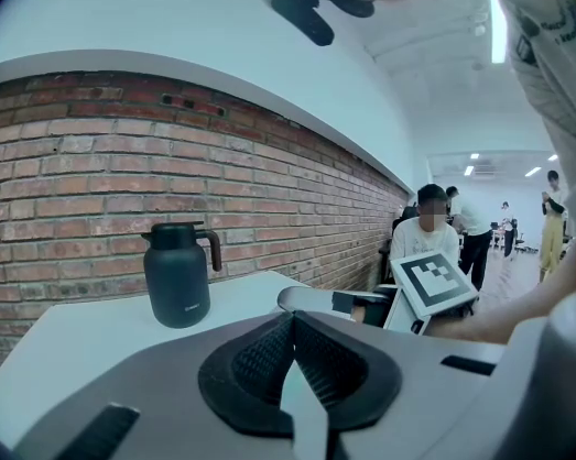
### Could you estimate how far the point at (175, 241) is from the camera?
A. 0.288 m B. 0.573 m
A. 0.288 m

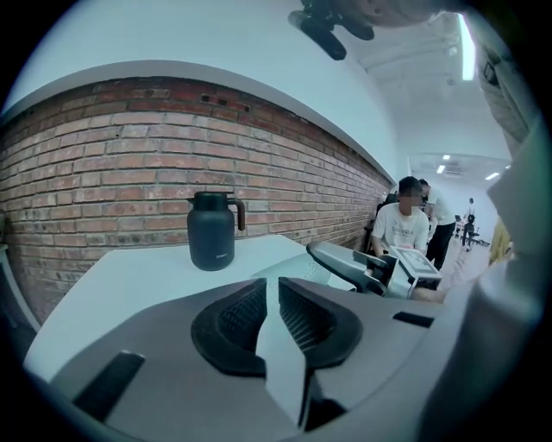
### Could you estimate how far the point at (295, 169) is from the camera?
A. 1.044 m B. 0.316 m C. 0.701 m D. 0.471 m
C. 0.701 m

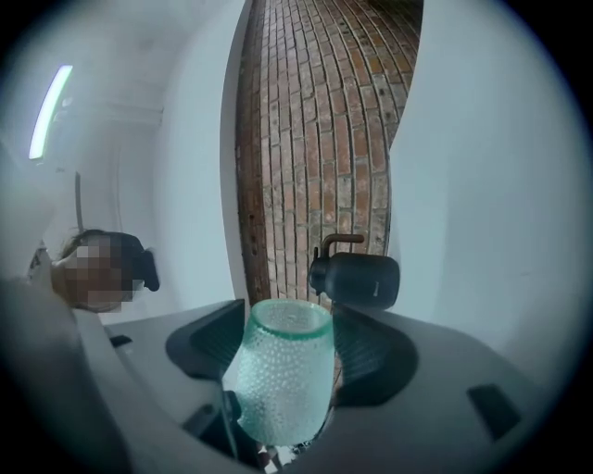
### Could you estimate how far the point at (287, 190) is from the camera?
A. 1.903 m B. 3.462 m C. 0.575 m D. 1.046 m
C. 0.575 m

